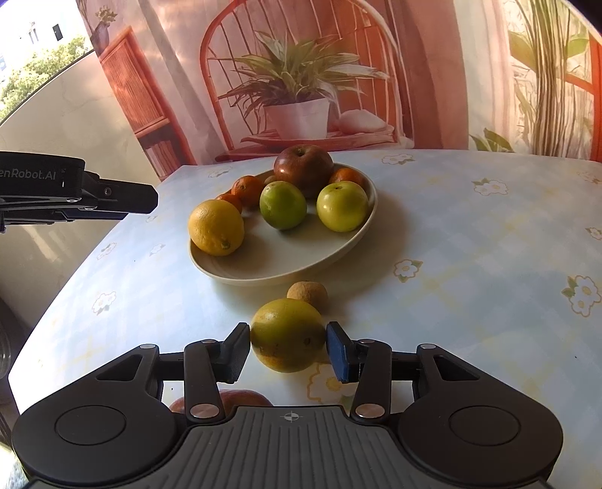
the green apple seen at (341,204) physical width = 0.046 m
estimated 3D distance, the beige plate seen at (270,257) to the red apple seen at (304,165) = 0.101 m
